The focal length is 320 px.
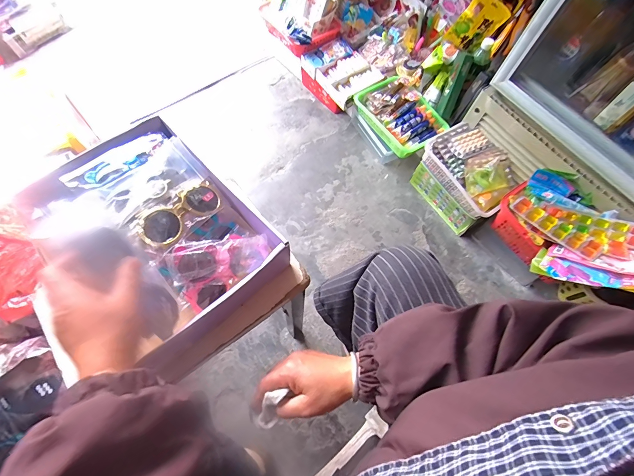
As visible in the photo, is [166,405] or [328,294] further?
[328,294]

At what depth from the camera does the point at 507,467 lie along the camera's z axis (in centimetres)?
17.1

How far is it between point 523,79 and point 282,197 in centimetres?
72.7

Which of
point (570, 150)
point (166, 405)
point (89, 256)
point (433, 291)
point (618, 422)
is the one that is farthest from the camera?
point (570, 150)

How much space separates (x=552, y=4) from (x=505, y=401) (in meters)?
0.875

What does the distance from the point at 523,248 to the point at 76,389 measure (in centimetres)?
92.5

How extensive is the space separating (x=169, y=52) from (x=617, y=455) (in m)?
1.469

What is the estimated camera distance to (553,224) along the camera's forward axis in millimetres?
780

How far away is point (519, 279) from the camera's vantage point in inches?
37.05

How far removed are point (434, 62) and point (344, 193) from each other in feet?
1.569

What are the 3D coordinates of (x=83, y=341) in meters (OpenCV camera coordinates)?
(-0.206, 0.091, 0.286)

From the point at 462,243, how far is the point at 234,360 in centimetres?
73.0

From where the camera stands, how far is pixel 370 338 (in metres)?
0.391

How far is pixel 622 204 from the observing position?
762mm

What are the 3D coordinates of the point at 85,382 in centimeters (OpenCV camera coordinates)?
(-18.7, 11.6, 26.1)

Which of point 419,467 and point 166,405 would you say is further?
point 166,405

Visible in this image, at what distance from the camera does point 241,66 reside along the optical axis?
1.291 m

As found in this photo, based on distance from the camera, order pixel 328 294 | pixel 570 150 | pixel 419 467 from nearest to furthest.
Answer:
pixel 419 467 < pixel 328 294 < pixel 570 150

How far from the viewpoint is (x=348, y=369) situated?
1.267 feet

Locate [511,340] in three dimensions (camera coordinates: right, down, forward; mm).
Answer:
(196, 104, 326)

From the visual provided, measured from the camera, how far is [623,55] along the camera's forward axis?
0.693m

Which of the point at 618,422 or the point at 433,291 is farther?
the point at 433,291

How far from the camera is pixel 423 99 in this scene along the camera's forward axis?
3.485 ft
